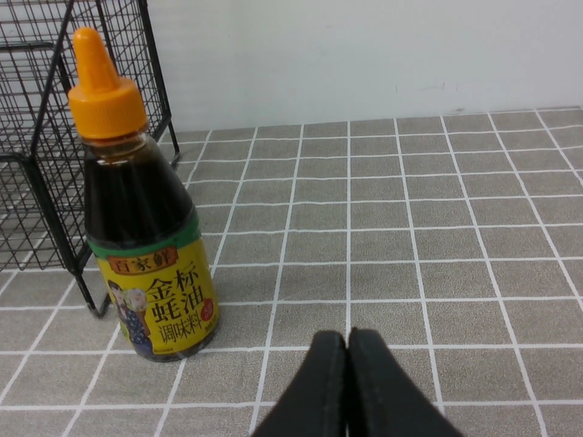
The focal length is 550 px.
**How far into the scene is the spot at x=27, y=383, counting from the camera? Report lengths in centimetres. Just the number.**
32.4

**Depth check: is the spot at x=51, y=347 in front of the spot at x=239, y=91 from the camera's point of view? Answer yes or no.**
Yes

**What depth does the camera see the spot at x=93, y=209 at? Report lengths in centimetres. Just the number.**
27.7

